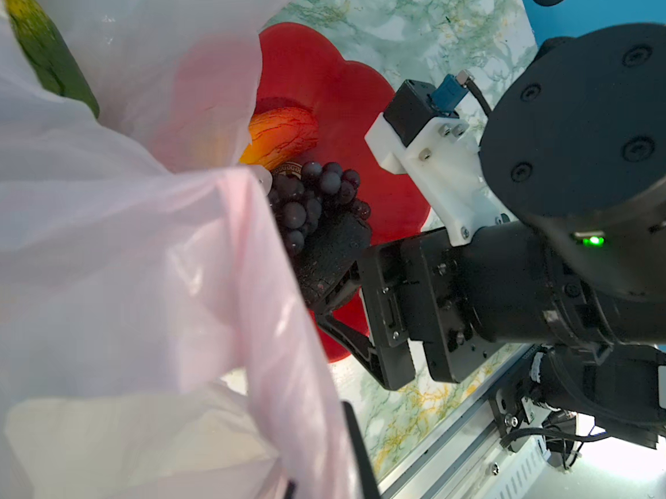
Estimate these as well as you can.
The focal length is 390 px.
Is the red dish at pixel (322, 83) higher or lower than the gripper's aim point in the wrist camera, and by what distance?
up 2.1 cm
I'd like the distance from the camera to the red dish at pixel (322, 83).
35.6 cm
